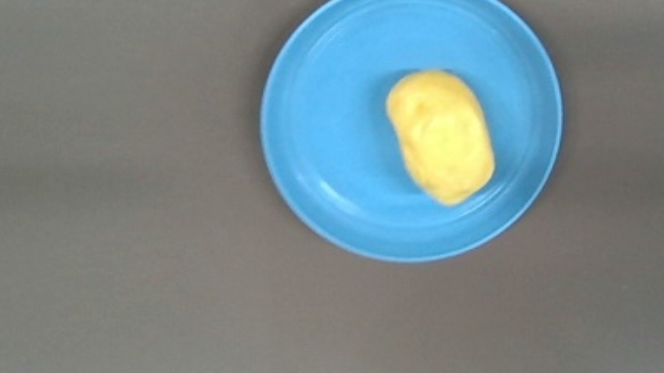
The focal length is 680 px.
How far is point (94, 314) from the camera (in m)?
0.509
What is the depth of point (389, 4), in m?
0.428
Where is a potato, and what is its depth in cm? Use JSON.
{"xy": [434, 110], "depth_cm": 41.9}
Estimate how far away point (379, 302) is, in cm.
51.8
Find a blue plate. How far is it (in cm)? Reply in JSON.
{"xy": [330, 142], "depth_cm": 46.1}
